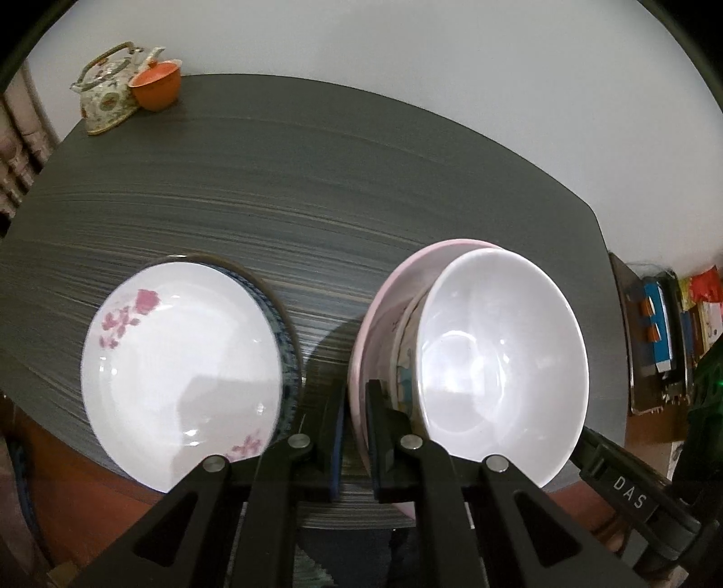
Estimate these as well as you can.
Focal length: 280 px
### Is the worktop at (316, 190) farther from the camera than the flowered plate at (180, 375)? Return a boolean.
True

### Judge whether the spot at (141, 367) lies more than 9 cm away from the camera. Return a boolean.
True

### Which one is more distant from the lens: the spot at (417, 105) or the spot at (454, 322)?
The spot at (417, 105).

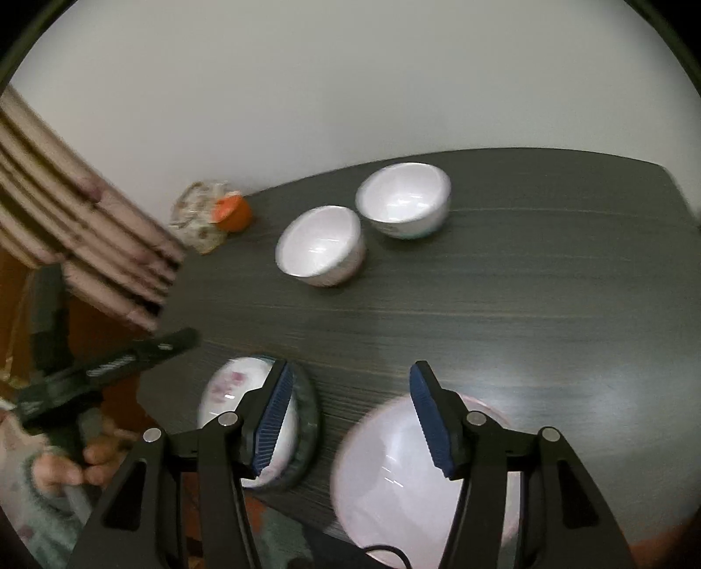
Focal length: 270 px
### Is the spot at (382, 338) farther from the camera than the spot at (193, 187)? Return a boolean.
False

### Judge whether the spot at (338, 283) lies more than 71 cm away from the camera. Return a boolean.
False

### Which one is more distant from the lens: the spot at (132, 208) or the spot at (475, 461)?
The spot at (132, 208).

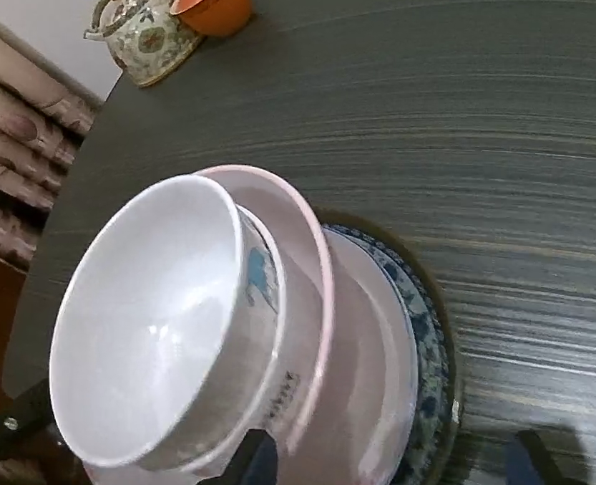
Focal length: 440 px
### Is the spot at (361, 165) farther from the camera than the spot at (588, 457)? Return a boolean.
True

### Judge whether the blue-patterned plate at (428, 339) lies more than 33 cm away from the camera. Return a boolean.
False

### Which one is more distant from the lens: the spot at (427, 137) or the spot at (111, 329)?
The spot at (427, 137).

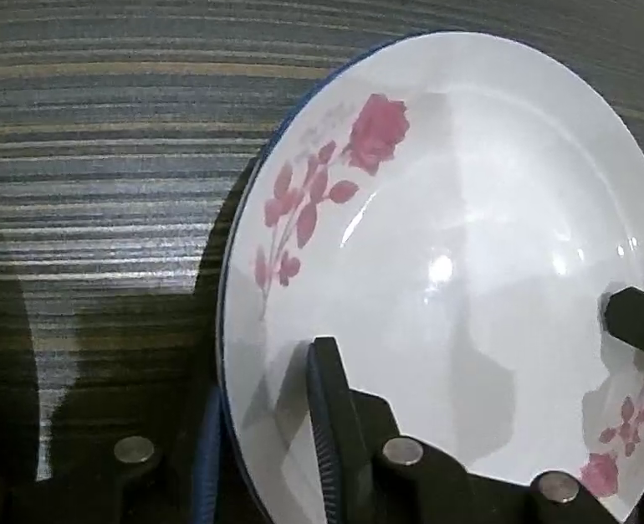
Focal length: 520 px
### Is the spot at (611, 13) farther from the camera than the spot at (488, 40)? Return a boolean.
True

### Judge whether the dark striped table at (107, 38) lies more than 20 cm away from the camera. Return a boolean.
False

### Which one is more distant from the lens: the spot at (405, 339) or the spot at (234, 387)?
The spot at (405, 339).

